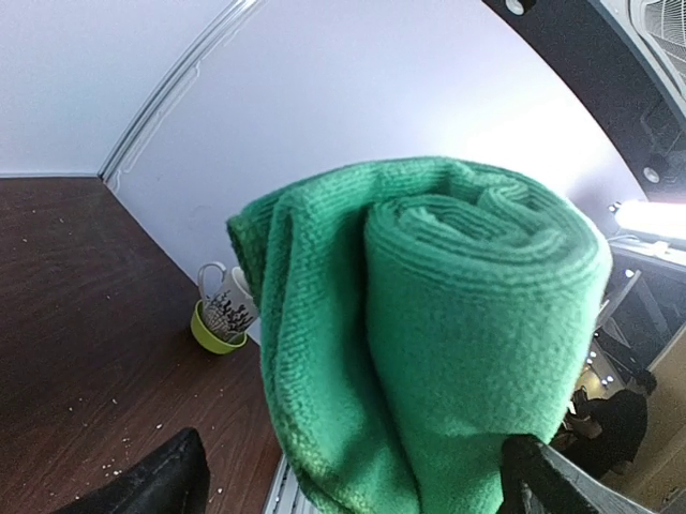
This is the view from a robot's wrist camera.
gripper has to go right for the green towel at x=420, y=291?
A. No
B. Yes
B
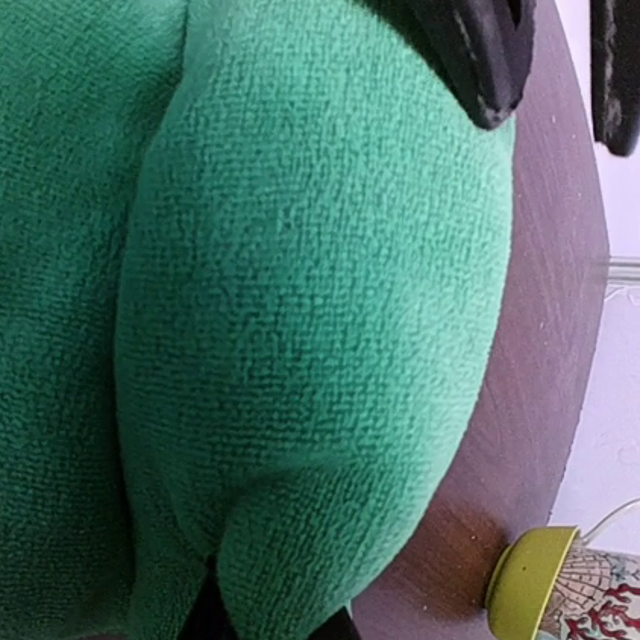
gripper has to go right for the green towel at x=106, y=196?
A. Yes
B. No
B
